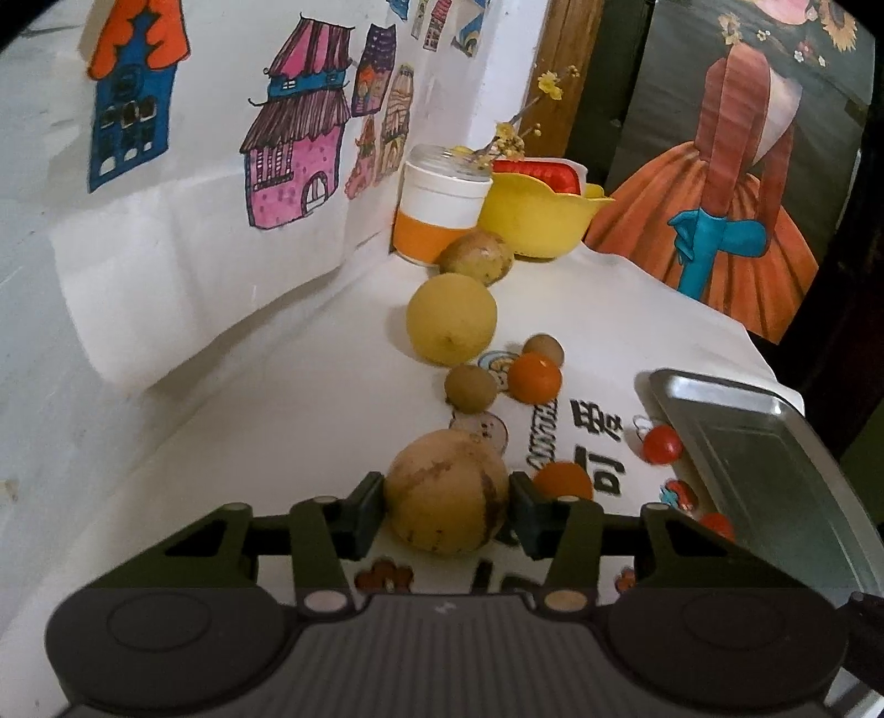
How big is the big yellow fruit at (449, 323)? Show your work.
Physical size ≈ 5.5 cm
Edge pixels: (437, 363), (464, 275)
Size in pixels = √((464 − 437)² + (363 − 275)²) = 92 px
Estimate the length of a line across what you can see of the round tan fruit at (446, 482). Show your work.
Physical size ≈ 4.4 cm
Edge pixels: (446, 429), (446, 554)
Size in pixels = 554 − 429 = 125 px
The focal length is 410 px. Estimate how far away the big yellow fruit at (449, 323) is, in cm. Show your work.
Depth = focal length × physical size / size in pixels = 410 × 5.5 / 92 = 24.5 cm
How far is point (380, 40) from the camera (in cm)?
18.0
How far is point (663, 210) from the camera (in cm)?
70.9
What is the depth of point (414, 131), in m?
0.33
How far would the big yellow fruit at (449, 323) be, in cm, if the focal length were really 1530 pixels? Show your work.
Depth = focal length × physical size / size in pixels = 1530 × 5.5 / 92 = 91.5 cm
